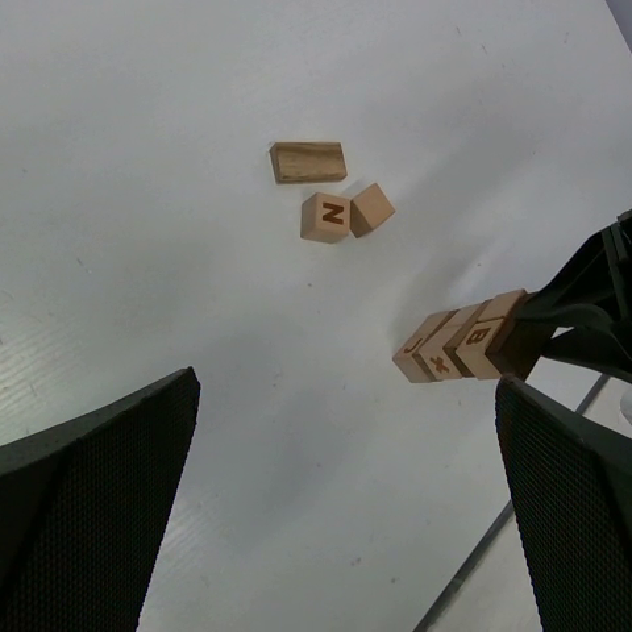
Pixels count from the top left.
Are the fingertips left or right of the small wood block near column 296, row 161 from this viewpoint?
right
Straight-line from the fingertips, is the plain cube near column 373, row 210 further than 7 in away?
yes
